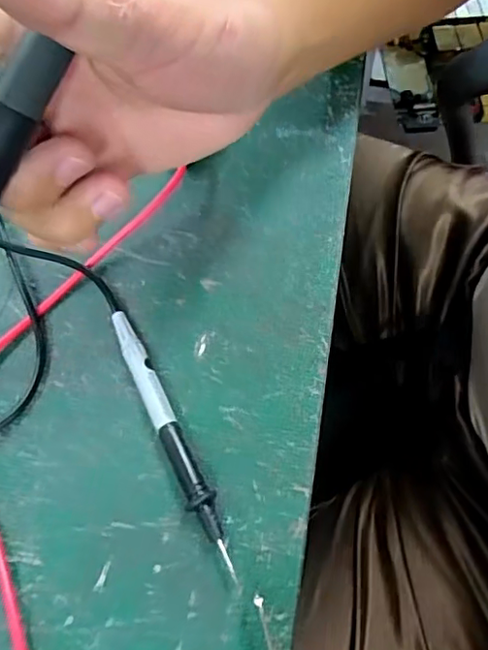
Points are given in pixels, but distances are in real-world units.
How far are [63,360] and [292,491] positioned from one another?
0.113 meters

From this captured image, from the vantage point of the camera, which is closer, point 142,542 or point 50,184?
point 50,184

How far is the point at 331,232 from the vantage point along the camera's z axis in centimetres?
27.3

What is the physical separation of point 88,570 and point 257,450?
0.077 metres

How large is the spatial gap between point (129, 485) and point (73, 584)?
0.038 meters

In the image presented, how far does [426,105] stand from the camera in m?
0.950

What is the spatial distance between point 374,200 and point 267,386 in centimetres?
28.1

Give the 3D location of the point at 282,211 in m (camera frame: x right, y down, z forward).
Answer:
(0.019, -0.058, 0.279)

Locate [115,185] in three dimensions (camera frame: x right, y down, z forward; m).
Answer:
(-0.044, -0.049, 0.195)

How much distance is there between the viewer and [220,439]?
24.7 centimetres

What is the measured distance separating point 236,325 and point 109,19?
0.477ft

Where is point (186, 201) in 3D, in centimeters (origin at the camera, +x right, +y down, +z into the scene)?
(-2.9, -6.4, 28.4)

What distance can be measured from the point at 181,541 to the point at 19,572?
0.202 ft

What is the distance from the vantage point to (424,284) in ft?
1.587

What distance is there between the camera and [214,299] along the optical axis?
0.874 feet

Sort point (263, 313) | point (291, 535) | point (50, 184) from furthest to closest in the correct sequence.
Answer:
point (263, 313) > point (291, 535) > point (50, 184)

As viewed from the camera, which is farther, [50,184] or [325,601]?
[325,601]

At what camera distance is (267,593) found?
0.227m

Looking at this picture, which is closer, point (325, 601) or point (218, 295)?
point (218, 295)

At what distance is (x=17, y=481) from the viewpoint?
9.73 inches

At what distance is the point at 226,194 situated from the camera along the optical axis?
28.5 cm

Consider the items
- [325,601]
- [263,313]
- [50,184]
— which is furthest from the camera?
[325,601]

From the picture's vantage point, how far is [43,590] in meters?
0.234
